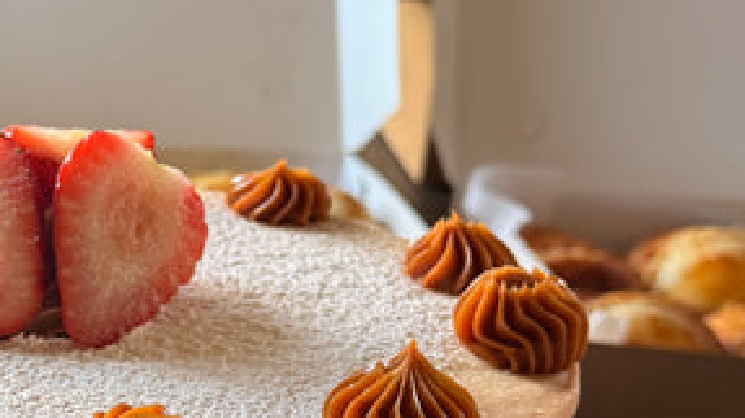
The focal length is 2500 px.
How much is the distance from the red strawberry at (120, 237) to the top cake layer at (40, 393)? Use a full sentence.
A string stretched from the red strawberry at (120, 237) to the top cake layer at (40, 393) would measure 4.8cm.
Camera distance of the top cake layer at (40, 393)? Use a full sentence.
The top cake layer at (40, 393) is at a depth of 48.5cm.
What's the range from the camera to the red strawberry at (120, 237)? Use a full sentence.
Seen from the camera, the red strawberry at (120, 237) lies at a depth of 51.5cm.
Under 100cm from the camera, the point at (216, 312)? (yes/no)
yes
What's the distance from my viewpoint to the point at (37, 331)? Use a full sentence.
Relative to the camera, the point at (37, 331) sits at a depth of 52.4cm.
distance camera the point at (359, 344)
Use a full sentence.
In this image, the depth of the point at (359, 344) is roughly 51.9cm.
